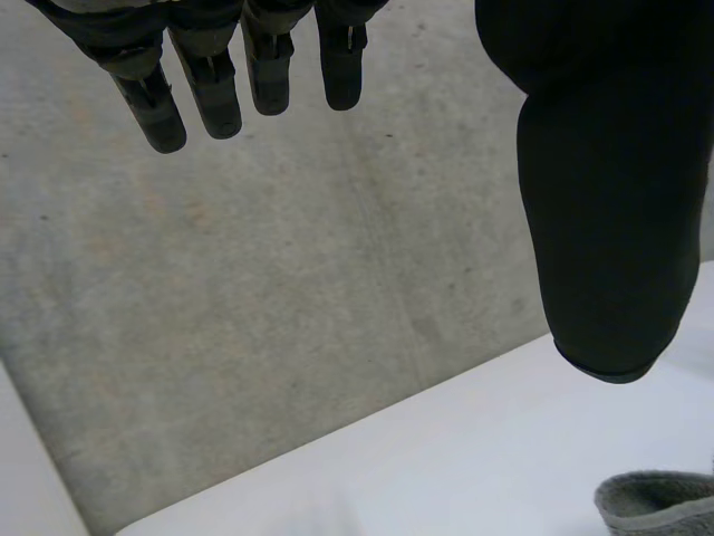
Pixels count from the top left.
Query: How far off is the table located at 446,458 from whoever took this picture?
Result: About 22.9 inches
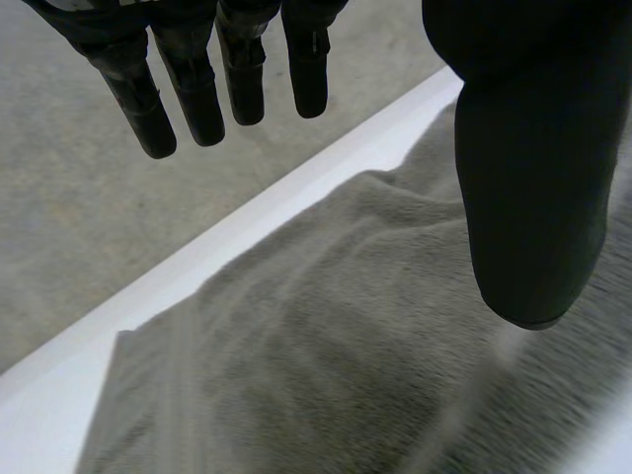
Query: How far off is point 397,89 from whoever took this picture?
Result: About 34.0 inches
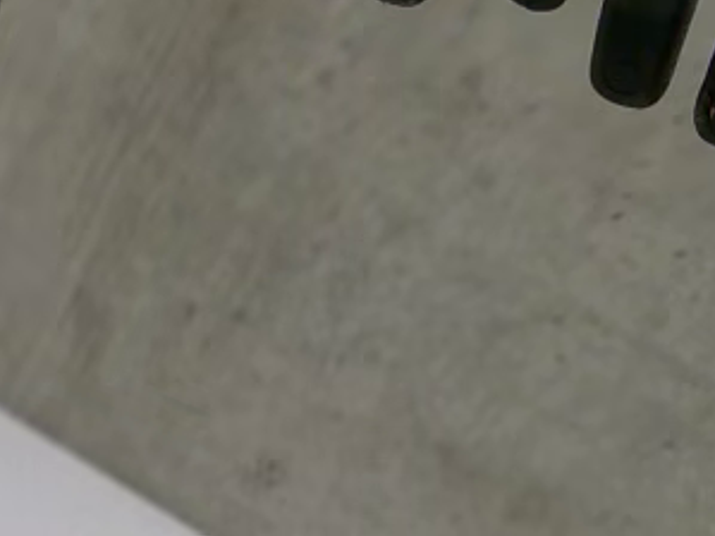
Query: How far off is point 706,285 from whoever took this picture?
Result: About 25.7 inches
